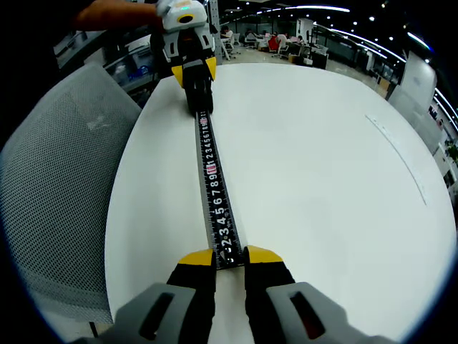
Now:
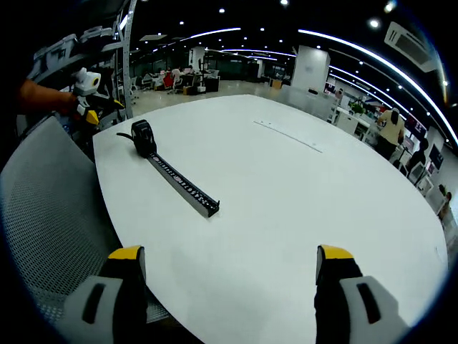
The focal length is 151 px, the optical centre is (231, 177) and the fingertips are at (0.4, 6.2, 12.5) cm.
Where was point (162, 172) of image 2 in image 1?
[198, 148]
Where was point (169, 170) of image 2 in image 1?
[208, 149]
